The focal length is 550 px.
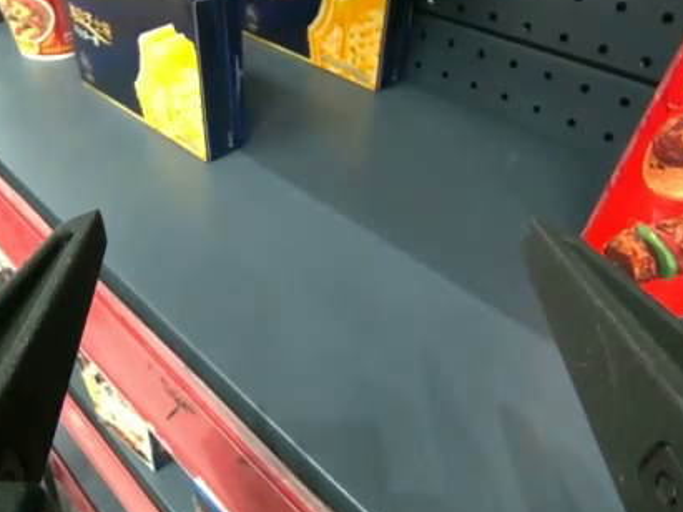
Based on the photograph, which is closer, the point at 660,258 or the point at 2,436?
the point at 2,436

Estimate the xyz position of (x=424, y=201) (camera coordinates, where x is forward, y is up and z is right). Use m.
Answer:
(0.347, 0.034, 0.050)

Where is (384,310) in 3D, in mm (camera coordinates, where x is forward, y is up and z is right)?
(283, -27, 21)

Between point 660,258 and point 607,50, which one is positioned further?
point 607,50

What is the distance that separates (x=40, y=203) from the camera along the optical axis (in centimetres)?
32.1

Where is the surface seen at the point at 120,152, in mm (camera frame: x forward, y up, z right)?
(361, 72, -152)

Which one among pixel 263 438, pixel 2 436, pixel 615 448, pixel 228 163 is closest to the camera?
pixel 2 436

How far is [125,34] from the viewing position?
347mm

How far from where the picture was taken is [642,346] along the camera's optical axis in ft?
0.298

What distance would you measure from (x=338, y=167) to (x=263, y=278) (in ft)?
0.364

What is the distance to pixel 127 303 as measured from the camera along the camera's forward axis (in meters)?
0.284

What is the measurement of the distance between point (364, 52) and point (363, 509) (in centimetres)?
34.2

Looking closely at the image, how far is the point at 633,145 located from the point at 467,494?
0.603 ft

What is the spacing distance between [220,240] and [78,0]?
211mm

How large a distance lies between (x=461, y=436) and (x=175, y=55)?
0.265 m

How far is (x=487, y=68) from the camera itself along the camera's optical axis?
1.381 feet

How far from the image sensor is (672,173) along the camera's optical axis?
10.60 inches

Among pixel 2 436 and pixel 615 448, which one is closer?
pixel 2 436

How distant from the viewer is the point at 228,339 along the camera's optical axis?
0.863 feet

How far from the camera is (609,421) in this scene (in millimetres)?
98

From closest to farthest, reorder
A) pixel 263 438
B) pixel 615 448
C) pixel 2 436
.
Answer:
pixel 2 436 < pixel 615 448 < pixel 263 438

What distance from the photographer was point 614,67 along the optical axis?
0.372 metres

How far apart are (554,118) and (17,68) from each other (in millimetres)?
429
